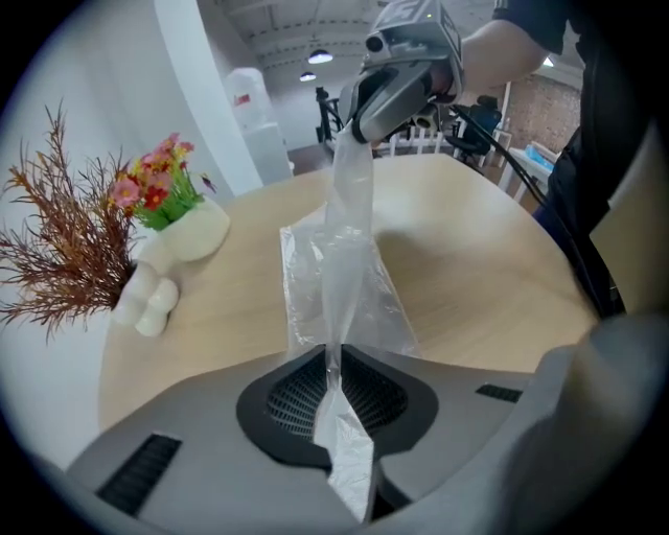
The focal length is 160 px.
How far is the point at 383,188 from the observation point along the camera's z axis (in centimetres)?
25.3

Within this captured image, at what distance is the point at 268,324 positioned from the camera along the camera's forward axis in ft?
0.49

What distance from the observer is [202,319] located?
16.3 cm

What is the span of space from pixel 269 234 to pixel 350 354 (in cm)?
20.5

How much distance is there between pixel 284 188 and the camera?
0.32 metres

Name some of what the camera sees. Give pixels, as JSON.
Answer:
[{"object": "bag", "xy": [350, 208]}]

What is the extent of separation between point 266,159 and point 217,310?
4.370ft

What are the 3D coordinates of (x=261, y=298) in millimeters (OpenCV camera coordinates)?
(-79, 38, 168)

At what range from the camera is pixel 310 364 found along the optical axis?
0.275 feet

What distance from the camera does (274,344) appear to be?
0.446 feet

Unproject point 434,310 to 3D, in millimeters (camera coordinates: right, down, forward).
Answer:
(94, 43, 127)

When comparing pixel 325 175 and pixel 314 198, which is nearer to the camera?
pixel 314 198

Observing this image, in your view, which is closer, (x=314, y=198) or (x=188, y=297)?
(x=188, y=297)

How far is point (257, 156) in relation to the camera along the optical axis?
40.32 inches

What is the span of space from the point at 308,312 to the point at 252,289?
0.08 meters

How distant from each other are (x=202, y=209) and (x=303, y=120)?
379.1cm

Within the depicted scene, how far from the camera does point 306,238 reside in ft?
0.69

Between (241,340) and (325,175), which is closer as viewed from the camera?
(241,340)
